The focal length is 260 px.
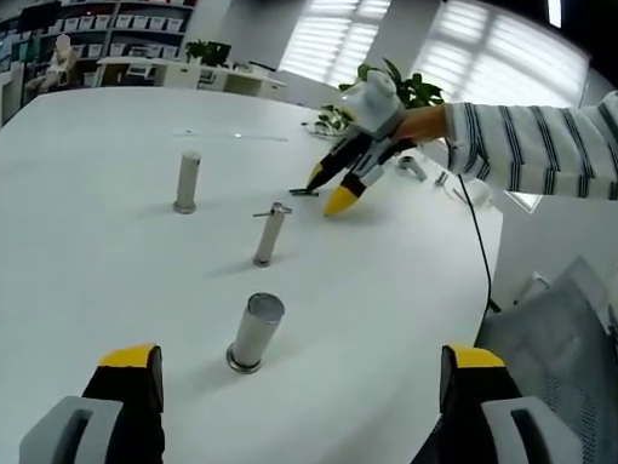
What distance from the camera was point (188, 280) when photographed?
0.193 meters

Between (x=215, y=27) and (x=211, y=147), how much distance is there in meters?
5.218

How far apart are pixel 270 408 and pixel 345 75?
354.9 cm

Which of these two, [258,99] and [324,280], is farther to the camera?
[258,99]

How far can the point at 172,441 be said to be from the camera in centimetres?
9.3

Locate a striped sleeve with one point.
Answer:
(545,149)

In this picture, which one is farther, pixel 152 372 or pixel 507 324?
pixel 507 324

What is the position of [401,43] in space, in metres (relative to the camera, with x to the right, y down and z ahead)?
(1.092, -2.172, 2.227)

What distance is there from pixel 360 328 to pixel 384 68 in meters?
3.115

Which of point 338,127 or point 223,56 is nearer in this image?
point 338,127

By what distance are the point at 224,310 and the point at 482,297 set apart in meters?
0.416

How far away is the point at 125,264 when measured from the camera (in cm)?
17.5

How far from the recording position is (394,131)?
0.305 meters

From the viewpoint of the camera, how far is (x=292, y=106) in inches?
47.64

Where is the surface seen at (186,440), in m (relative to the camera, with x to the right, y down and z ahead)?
(-0.069, 0.119, 0.098)

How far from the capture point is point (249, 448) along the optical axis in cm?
10.8

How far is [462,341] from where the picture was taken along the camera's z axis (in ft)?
0.841

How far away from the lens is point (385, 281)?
0.974 ft
